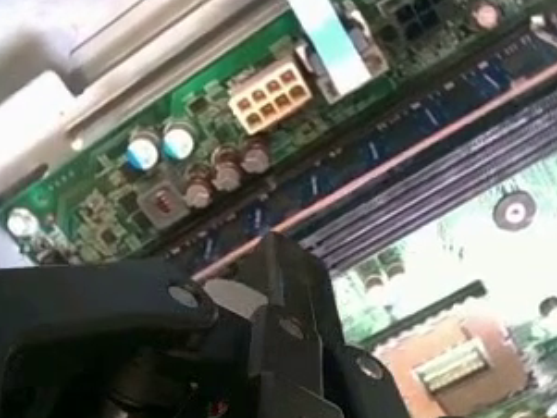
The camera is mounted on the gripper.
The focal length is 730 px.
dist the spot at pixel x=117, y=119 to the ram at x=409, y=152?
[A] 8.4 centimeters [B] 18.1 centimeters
[A]
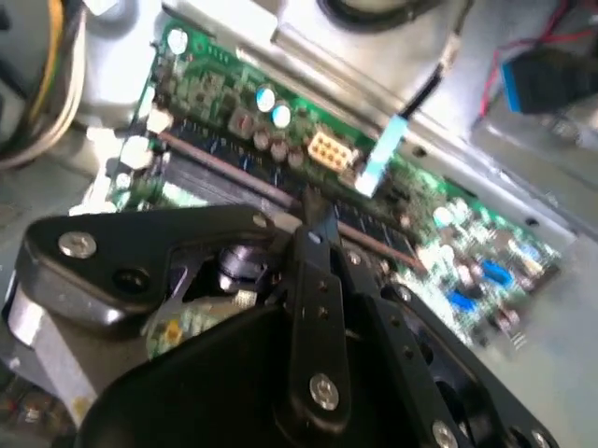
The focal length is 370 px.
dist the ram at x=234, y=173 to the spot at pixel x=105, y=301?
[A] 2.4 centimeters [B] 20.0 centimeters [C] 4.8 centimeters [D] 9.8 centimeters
[D]
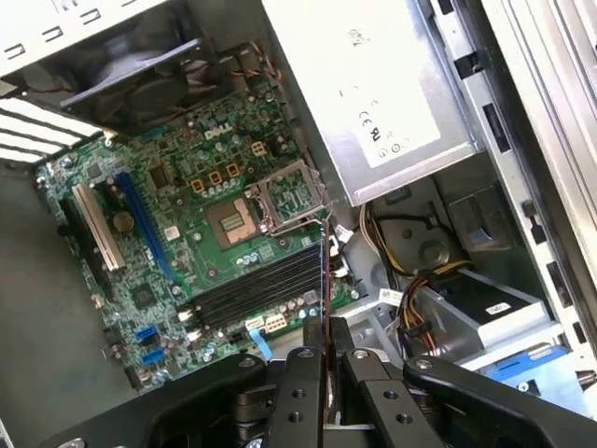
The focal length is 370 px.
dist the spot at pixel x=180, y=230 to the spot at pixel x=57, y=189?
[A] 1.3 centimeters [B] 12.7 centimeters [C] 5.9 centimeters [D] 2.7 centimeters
[B]
